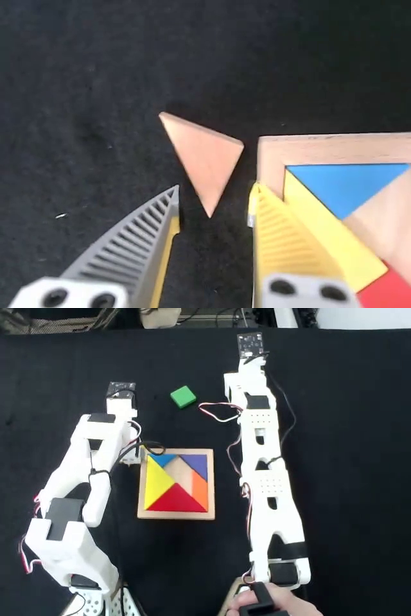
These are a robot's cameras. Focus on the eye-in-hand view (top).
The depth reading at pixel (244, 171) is twelve centimetres.
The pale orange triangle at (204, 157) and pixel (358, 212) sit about seven centimetres from each other.
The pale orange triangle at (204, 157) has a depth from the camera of twelve centimetres.
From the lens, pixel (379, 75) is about eleven centimetres away.
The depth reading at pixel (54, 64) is eleven centimetres.
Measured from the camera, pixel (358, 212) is thirteen centimetres away.
